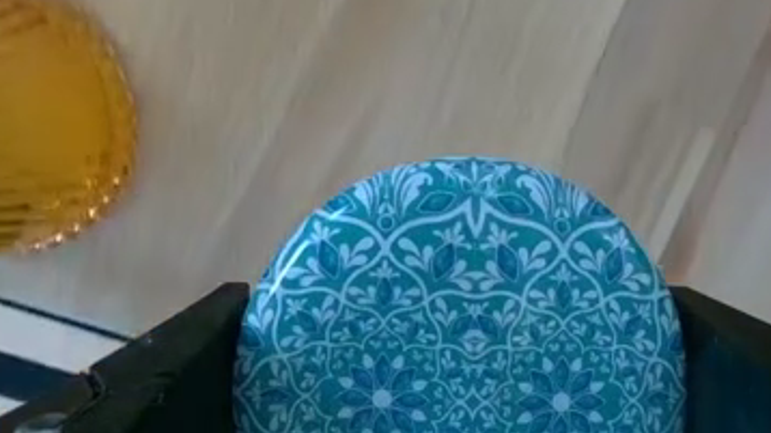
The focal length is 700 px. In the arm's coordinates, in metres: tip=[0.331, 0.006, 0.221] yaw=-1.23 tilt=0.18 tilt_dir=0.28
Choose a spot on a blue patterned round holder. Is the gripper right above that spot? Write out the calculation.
Blue patterned round holder: at (459, 354)
Where the gripper would land: (459, 331)
Offset right in the picture ≈ -0.002 m
Offset up in the picture ≈ 0.005 m (as if seen from straight overhead; perspective puts the point's pixel below the landing spot)
Picture right, in the arm's axes = (cos(yaw), sin(yaw)) = (cos(-1.23), sin(-1.23)) = (0.334, -0.942)
Picture up, in the arm's axes = (-sin(yaw), cos(yaw)) = (0.942, 0.334)
Move = offset right · picture right + offset up · picture up = -0.002 · (0.334, -0.942) + 0.005 · (0.942, 0.334) = (0.004, 0.004) m
Target = tip + move = (0.331, 0.006) + (0.004, 0.004) = (0.335, 0.010) m
Distance to move = √(0.004² + 0.004²) = 0.006 m
Lined up (within 0.02 m)? 0.006 < 0.02, so yes
